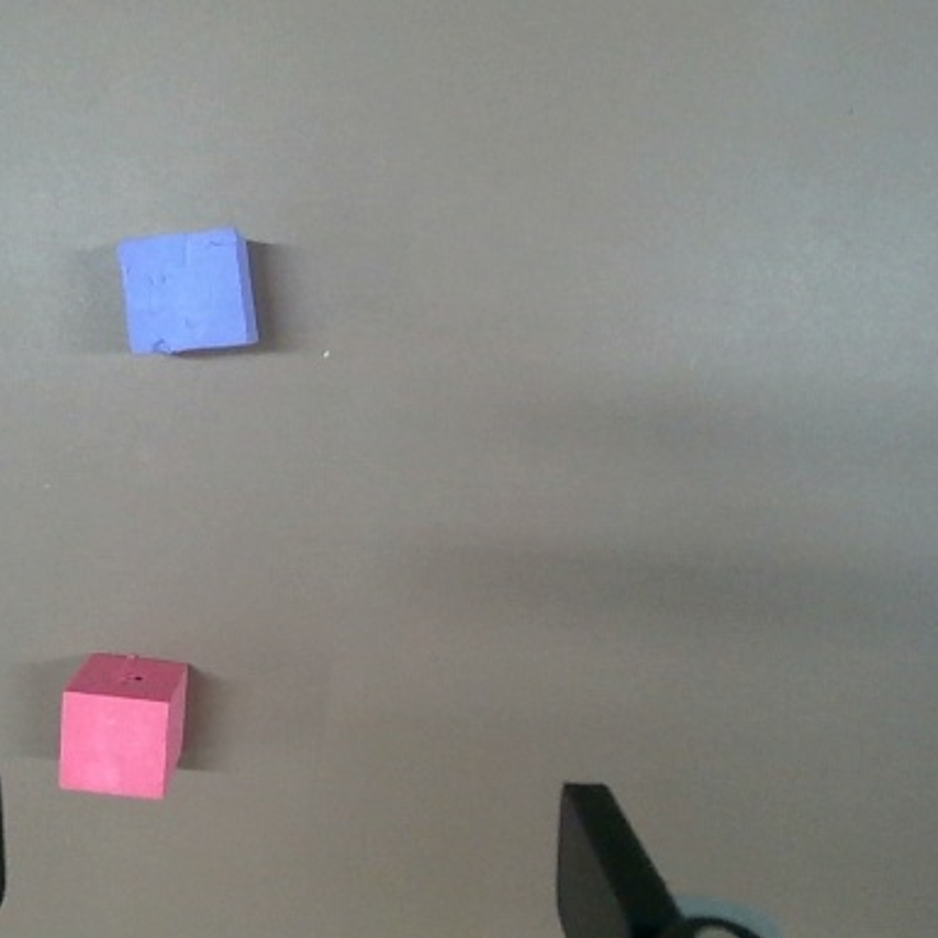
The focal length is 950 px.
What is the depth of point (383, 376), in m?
0.552
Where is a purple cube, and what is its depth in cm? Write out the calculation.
Pixel: (188, 291)
Edge pixels: (125, 300), (253, 286)
Size in the image = sqrt((253 - 125)^2 + (300 - 286)^2) = 129 px
Physical size: about 6.7 cm
Distance from the camera = focal length * physical size / size in the image = 950 * 6.7 / 129 = 49.3 cm
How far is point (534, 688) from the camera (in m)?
0.582
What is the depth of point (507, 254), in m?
0.539
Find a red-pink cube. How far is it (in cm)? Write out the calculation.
Pixel: (123, 727)
Edge pixels: (115, 794), (129, 656)
Size in the image = sqrt((129 - 115)^2 + (794 - 656)^2) = 139 px
Physical size: about 8.0 cm
Distance from the camera = focal length * physical size / size in the image = 950 * 8.0 / 139 = 54.7 cm
